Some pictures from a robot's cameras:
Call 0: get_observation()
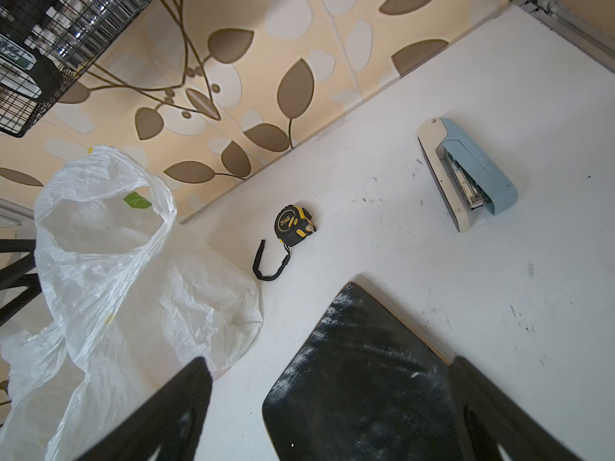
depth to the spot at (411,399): 0.252 m
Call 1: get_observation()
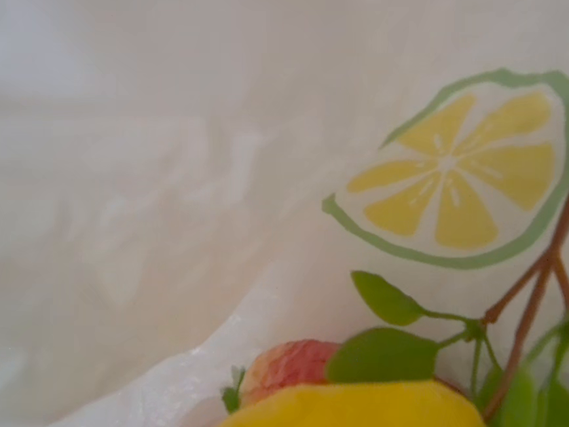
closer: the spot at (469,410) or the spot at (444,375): the spot at (469,410)
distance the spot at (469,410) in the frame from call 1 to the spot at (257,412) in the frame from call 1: 0.041 m
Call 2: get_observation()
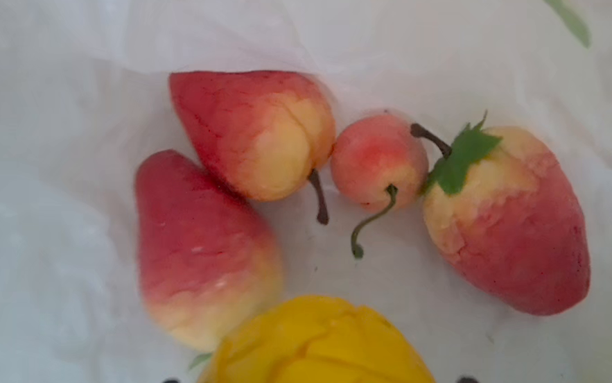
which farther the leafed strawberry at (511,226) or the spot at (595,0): the spot at (595,0)
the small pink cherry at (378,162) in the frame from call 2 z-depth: 0.178 m
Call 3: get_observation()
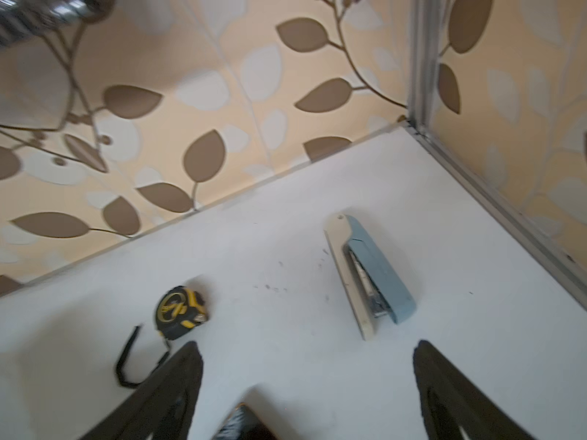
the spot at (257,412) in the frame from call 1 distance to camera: 0.080 m
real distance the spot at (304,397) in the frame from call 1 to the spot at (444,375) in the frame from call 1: 0.071 m
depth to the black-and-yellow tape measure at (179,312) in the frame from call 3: 0.350 m
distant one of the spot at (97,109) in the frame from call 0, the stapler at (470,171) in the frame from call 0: the spot at (97,109) in the frame from call 0
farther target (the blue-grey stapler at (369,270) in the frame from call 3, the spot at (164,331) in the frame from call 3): the spot at (164,331) in the frame from call 3
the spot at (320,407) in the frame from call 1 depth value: 0.077 m
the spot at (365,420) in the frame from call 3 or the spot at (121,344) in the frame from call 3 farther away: the spot at (121,344) in the frame from call 3
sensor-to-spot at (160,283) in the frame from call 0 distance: 0.327 m
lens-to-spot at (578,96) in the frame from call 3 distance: 0.233 m
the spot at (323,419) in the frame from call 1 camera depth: 0.075 m
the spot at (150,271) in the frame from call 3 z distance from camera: 0.469 m
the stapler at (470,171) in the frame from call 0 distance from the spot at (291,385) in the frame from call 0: 0.327 m
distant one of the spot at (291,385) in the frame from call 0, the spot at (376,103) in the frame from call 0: the spot at (376,103) in the frame from call 0
